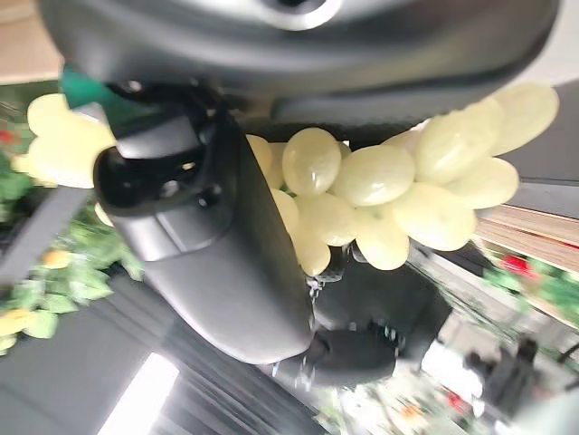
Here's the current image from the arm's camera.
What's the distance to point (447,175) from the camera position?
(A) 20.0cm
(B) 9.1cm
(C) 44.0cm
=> B
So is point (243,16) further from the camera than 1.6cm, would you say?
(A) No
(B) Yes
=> B
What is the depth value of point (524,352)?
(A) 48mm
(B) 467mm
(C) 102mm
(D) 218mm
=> D
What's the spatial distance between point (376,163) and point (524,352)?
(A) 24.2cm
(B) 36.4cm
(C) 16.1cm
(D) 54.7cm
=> A
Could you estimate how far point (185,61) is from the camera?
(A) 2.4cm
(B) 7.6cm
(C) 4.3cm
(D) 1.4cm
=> C
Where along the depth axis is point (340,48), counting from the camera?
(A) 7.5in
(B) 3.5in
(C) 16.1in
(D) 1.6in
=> D
